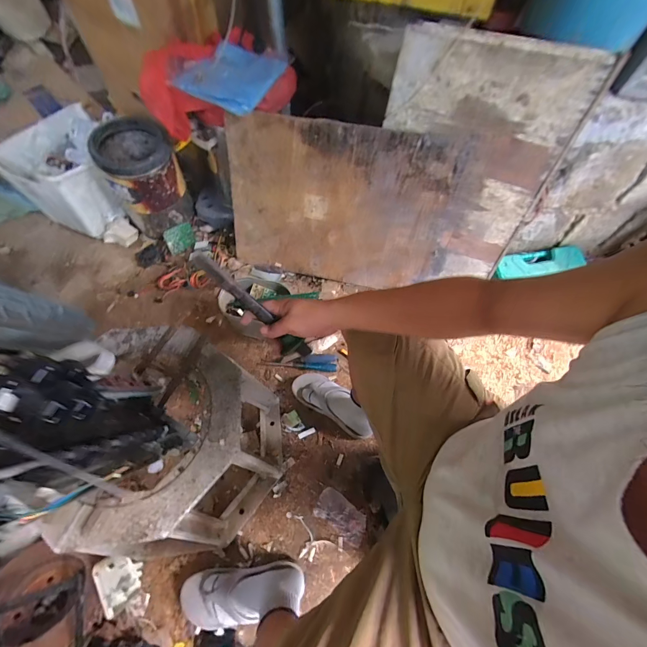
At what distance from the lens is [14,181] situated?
111.2cm

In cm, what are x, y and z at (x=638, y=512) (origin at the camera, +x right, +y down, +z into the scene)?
(16.1, 9.7, 15.7)

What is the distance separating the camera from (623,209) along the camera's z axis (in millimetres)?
1019

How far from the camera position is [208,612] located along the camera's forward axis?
2.269ft

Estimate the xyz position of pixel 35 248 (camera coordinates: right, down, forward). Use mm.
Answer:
(-1179, -306, 1255)

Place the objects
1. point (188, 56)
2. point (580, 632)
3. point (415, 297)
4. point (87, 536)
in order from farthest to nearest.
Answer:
point (188, 56)
point (87, 536)
point (415, 297)
point (580, 632)

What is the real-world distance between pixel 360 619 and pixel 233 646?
1.754 ft

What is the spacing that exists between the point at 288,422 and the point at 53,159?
4.352 ft

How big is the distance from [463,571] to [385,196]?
2.985 feet

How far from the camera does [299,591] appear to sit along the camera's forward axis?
2.207 feet

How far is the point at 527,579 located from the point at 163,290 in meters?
1.191

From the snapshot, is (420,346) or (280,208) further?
(280,208)

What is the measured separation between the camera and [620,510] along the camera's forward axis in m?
0.161

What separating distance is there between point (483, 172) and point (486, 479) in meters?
0.834

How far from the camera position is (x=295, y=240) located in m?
1.078

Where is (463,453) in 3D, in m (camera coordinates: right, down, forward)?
(0.161, 0.150, 0.353)

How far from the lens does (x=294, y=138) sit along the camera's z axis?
3.029 ft

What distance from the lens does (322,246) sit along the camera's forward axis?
3.566 feet

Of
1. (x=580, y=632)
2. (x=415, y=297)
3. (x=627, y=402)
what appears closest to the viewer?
(x=580, y=632)

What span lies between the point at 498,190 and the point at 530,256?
1.310 feet

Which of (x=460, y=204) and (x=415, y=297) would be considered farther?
(x=460, y=204)

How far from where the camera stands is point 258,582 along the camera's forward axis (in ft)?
2.258

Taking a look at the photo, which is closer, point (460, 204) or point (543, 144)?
point (543, 144)
